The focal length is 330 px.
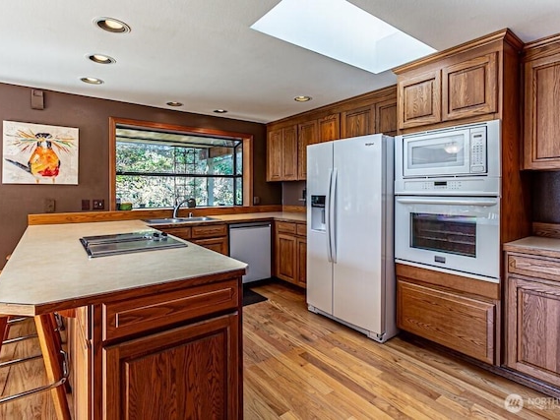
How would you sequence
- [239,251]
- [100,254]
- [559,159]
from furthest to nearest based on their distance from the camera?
[239,251] → [559,159] → [100,254]

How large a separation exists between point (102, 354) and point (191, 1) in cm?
169

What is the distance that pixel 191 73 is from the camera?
280 centimetres

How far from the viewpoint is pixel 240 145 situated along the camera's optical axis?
4.79 meters

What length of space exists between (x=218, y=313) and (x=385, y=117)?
2.63 meters

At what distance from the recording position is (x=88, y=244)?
78.2 inches

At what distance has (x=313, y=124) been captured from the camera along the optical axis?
13.4ft

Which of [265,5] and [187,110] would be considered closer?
[265,5]

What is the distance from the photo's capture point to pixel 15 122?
3.13 meters

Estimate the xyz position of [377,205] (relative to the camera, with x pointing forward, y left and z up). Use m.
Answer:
(2.55, -0.76, 0.04)

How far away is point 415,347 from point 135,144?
3.64 meters

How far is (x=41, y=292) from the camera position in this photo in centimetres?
111

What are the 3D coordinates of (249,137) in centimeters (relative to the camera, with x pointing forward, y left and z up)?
(473, 43, 104)

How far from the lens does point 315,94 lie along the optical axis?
11.3 feet

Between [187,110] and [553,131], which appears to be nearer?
[553,131]

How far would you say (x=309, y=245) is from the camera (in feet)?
10.7

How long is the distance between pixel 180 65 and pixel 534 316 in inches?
118

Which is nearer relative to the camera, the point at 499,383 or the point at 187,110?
the point at 499,383

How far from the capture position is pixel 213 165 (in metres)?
4.60

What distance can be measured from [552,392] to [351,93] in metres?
2.86

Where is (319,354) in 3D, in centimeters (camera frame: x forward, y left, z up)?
(243, -29, -107)

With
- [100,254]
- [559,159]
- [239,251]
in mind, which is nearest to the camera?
[100,254]

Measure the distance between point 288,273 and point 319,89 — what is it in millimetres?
2100
